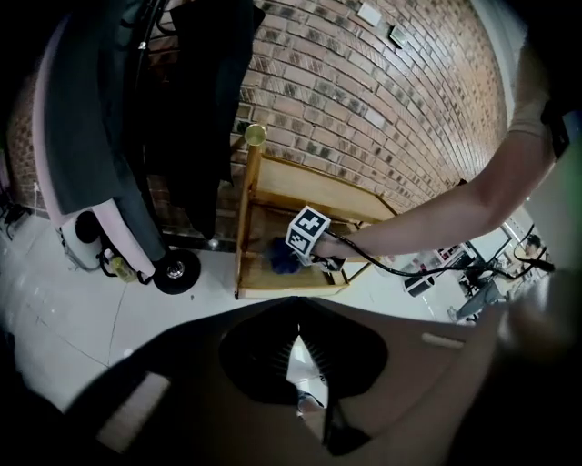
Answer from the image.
Work out which of the blue cloth at column 279, row 258 and the spot at pixel column 296, row 221 is closer to the camera. Return JSON.
Answer:
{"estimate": "spot at pixel column 296, row 221"}
The spot at pixel column 284, row 154 vs the spot at pixel column 274, row 184: is the first one farther from the camera? Return JSON.
Answer:
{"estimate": true}
Between the spot at pixel column 306, row 281 and the spot at pixel column 310, row 106, which is at greater depth? Return JSON.
Answer:
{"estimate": "spot at pixel column 306, row 281"}
If I'm looking through this camera, how far away is the spot at pixel column 400, row 297 (centimeters)? Return JSON.
Answer:
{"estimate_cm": 109.7}
